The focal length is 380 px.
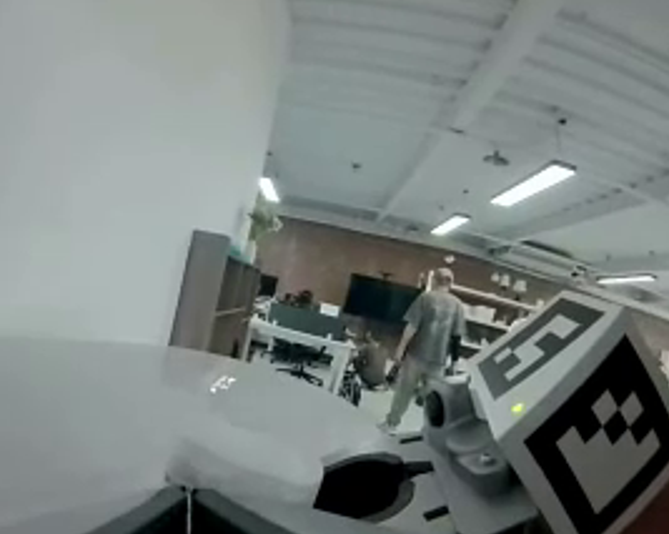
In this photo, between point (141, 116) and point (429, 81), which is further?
point (429, 81)

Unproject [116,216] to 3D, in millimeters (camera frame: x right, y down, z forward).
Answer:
(-436, -114, 686)

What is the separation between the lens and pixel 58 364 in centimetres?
37.6

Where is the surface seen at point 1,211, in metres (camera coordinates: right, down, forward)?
(-0.430, -0.088, 0.371)

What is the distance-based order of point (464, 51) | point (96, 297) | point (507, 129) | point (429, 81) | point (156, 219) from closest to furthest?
point (96, 297)
point (156, 219)
point (464, 51)
point (429, 81)
point (507, 129)

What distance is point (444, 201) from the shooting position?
4223 mm

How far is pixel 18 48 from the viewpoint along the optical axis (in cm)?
34.6

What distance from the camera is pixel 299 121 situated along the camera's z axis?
3.34m

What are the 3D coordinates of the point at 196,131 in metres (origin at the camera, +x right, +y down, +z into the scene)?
(-0.379, -0.407, 1.036)

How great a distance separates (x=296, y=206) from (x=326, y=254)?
582 millimetres

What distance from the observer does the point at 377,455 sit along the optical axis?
19.2 centimetres

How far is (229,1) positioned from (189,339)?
1122 millimetres

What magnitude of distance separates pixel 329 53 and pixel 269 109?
2.734ft

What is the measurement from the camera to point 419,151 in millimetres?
3587

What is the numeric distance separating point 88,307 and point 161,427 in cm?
44.8

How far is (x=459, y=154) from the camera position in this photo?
3.42 metres

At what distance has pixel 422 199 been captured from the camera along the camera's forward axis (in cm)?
436.1

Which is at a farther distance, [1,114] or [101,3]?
[101,3]

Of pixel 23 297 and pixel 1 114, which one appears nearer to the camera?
pixel 1 114

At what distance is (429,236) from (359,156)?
1.15m

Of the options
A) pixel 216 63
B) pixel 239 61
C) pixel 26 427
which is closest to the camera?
pixel 26 427

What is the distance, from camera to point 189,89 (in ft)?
3.03

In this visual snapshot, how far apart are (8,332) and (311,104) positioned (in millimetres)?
3033
